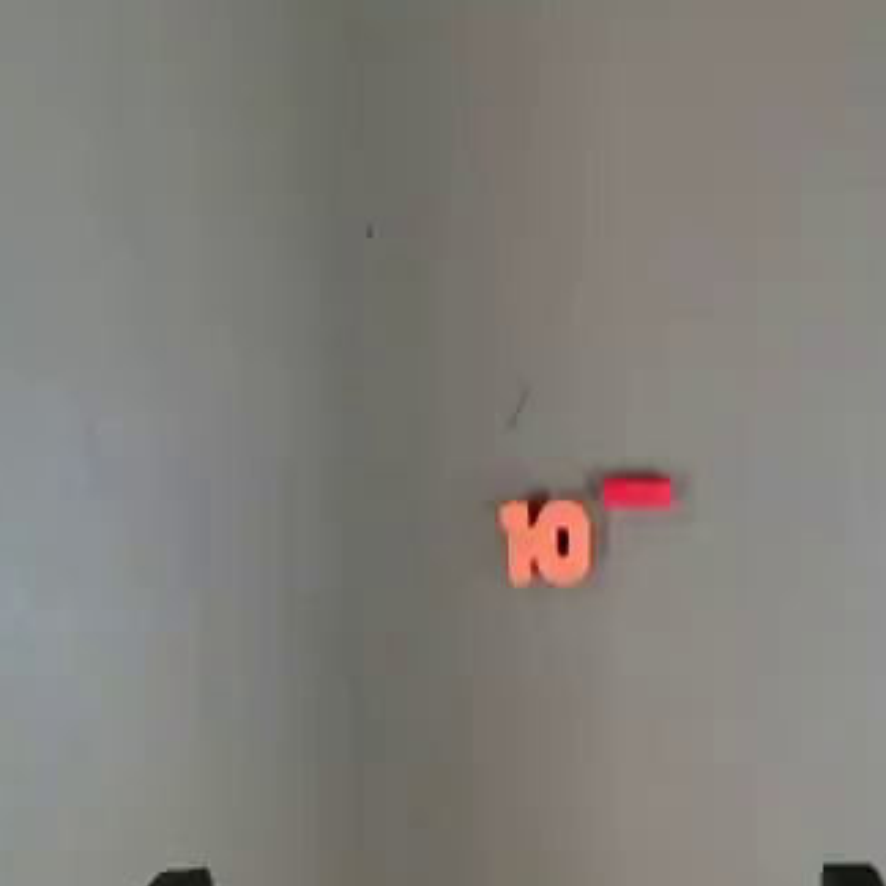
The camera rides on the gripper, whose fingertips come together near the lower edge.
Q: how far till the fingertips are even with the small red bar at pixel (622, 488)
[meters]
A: 0.319
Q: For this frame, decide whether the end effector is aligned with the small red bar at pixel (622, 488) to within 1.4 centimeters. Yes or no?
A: no
